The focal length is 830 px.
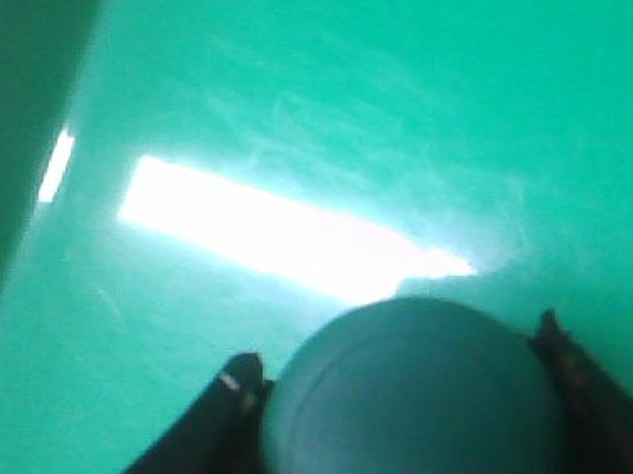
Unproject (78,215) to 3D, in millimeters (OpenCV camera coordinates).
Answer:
(-52, -5, 189)

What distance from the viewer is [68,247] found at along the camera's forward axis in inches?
7.41

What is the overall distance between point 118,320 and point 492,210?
8.3 centimetres

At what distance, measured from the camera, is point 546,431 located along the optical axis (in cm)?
9.7

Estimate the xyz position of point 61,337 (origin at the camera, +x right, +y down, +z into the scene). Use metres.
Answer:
(-0.054, 0.021, 0.186)

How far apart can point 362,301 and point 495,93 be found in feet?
0.17

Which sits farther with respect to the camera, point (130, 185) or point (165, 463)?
point (130, 185)

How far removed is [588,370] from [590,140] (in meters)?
0.08

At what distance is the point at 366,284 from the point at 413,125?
36mm

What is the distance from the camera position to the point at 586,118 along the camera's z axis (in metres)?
0.17

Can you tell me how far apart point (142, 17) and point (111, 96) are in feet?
0.06

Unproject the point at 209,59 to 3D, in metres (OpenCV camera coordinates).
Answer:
(-0.024, -0.040, 0.188)

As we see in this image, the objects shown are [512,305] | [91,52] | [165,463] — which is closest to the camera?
[165,463]

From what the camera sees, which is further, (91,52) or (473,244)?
(91,52)

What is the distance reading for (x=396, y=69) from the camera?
0.18 meters

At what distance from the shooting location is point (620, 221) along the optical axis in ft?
0.55

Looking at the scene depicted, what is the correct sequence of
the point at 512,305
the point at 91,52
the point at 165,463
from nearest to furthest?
the point at 165,463 → the point at 512,305 → the point at 91,52

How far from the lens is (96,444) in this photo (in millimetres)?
183

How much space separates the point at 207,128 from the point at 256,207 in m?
0.02

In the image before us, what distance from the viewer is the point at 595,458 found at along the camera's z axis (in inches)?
3.47

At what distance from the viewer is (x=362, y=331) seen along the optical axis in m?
0.10

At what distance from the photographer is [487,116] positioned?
174mm

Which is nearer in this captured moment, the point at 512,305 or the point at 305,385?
the point at 305,385
